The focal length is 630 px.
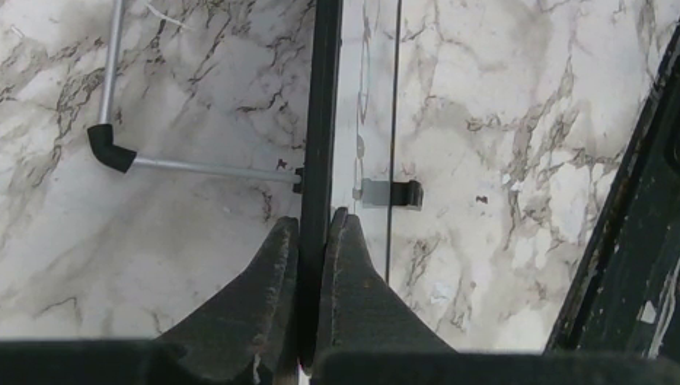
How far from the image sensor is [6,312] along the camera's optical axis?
260 millimetres

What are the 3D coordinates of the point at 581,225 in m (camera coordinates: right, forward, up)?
(0.168, 0.438, -0.022)

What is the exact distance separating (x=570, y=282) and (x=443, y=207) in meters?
0.116

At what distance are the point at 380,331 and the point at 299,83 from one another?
26.8 cm

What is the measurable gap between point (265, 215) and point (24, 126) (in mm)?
118

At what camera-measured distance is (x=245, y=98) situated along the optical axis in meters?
0.321

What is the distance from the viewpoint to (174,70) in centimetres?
30.4

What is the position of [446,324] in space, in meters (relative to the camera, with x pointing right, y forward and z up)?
(0.062, 0.370, -0.076)

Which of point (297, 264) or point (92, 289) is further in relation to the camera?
point (92, 289)

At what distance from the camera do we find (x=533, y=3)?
443 mm

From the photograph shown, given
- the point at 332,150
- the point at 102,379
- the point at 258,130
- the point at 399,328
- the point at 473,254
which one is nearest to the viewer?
the point at 102,379

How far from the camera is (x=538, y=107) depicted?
43.1 cm

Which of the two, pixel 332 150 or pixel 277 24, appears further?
pixel 277 24

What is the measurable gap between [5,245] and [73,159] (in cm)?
4.5

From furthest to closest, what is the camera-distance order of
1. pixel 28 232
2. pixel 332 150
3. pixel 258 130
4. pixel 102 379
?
pixel 258 130 → pixel 28 232 → pixel 332 150 → pixel 102 379

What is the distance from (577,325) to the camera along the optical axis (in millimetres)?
424

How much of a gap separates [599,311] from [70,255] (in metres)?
0.339

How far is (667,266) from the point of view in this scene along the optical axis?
47.5 centimetres

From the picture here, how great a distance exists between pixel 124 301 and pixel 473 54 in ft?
0.856

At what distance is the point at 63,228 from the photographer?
0.273 m

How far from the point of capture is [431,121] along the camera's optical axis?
383 millimetres

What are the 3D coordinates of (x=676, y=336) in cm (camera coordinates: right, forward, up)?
(24.9, 46.8, -10.6)
